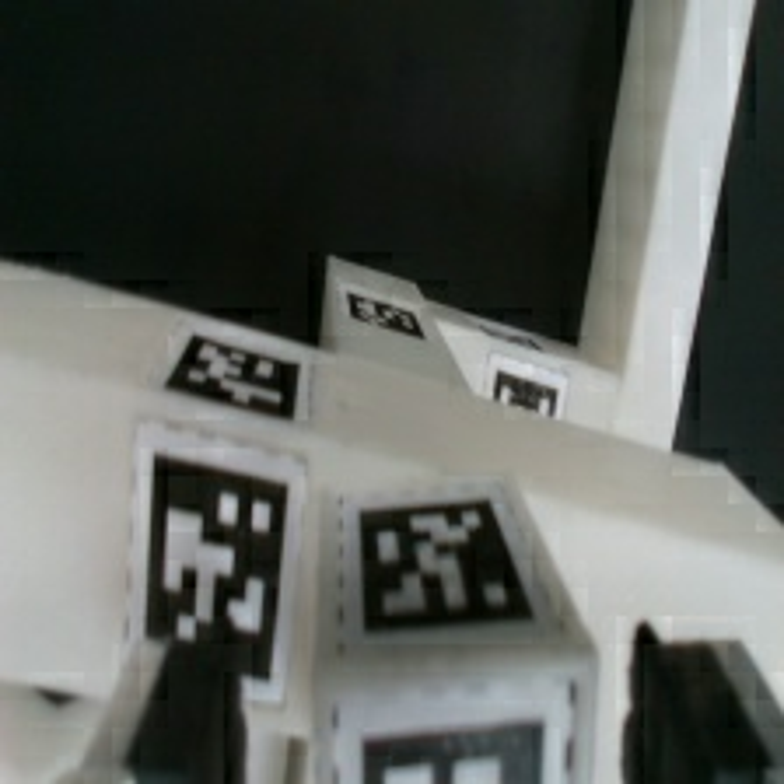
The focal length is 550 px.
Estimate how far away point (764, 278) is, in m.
0.211
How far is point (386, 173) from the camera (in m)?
0.182
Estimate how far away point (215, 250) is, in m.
0.181
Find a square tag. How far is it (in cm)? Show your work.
Location: (215, 526)
Opposite edges: (134, 556), (291, 571)
Size in pixels = √((291 - 134)² + (571 - 556)²) = 158 px
Physical size ≈ 2.5 cm
Distance from the camera = focal length × physical size / size in pixels = 550 × 2.5 / 158 = 8.7 cm
